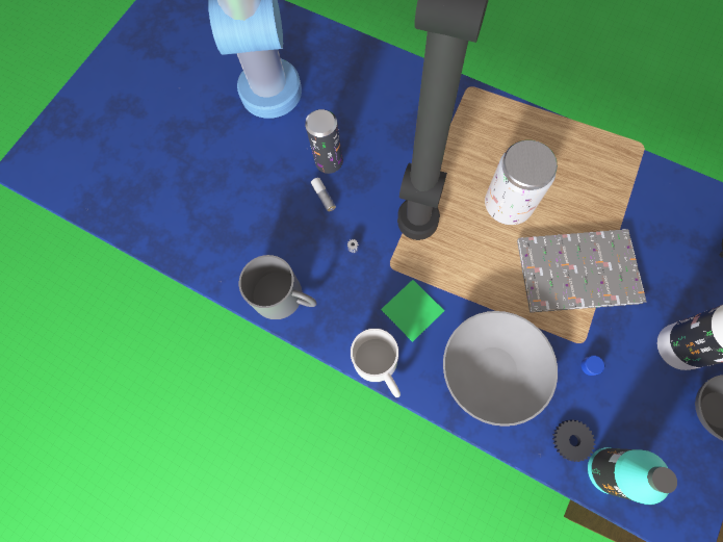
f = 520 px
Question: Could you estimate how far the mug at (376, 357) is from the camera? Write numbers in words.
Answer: eight hundred fifty-seven millimetres

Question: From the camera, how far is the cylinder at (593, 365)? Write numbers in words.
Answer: eight hundred nineteen millimetres

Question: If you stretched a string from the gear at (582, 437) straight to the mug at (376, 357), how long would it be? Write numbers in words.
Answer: three hundred forty-one millimetres

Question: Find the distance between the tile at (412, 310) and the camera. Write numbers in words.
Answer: eight hundred seventy-nine millimetres

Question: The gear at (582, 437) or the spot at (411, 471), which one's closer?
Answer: the gear at (582, 437)

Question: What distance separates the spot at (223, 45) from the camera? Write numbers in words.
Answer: eight hundred thirty-one millimetres

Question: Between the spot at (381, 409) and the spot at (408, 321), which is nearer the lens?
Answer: the spot at (408, 321)

